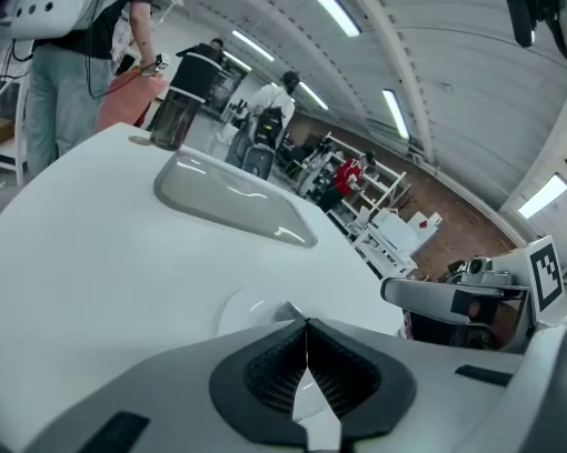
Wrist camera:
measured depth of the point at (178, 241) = 20cm.
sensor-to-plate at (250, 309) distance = 17cm.
